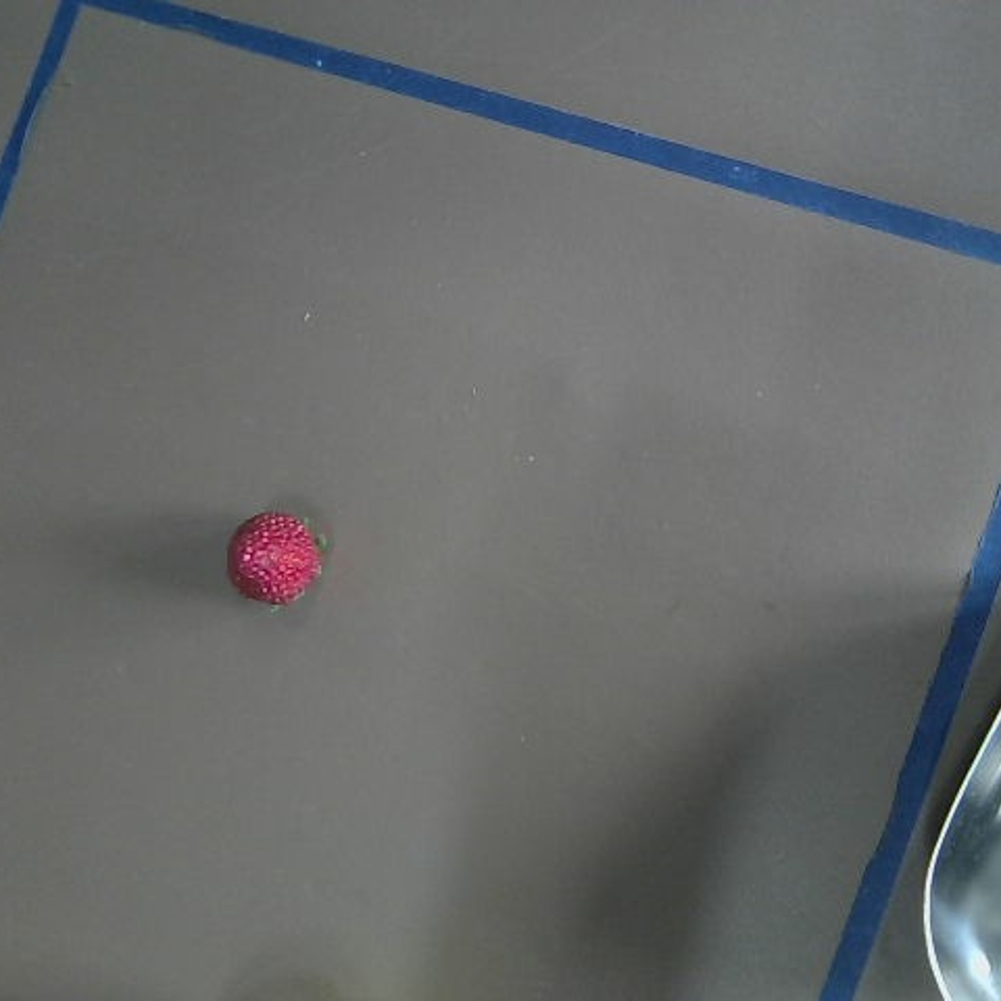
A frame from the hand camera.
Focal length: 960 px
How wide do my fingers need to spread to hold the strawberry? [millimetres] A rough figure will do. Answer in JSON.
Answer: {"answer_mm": 30}
